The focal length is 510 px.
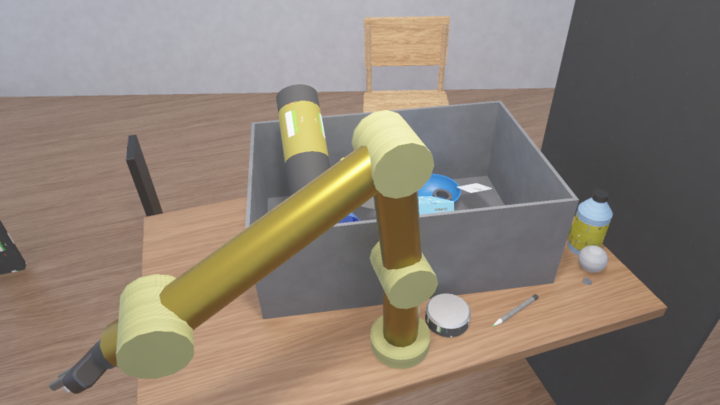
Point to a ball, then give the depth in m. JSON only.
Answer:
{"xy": [592, 259], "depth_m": 1.041}

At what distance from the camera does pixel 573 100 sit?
136.2 centimetres

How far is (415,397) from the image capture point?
1809mm

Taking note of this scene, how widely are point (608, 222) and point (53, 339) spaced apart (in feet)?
6.836

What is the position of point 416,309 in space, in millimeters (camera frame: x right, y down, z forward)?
(95, 181, 851)

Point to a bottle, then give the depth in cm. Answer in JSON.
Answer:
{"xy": [591, 222], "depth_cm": 105.5}

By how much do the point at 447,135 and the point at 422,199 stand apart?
24.8 cm

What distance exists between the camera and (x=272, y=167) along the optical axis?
124.9cm

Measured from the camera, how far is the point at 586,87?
1.305 metres

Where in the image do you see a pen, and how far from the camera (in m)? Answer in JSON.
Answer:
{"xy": [517, 309], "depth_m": 0.988}

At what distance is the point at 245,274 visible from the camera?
60.4cm

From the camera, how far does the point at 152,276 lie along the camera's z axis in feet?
2.023

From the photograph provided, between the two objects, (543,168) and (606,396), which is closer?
(543,168)

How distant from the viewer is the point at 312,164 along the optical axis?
3.184ft

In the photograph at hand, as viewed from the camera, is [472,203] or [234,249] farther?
[472,203]

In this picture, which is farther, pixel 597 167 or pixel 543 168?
pixel 597 167

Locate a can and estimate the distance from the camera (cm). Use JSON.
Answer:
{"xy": [447, 315], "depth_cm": 95.0}

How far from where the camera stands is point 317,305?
0.995m

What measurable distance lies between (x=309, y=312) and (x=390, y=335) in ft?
0.633

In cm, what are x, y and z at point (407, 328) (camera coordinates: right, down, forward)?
(8.1, 21.5, 86.6)

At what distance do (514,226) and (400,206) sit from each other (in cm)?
33.7
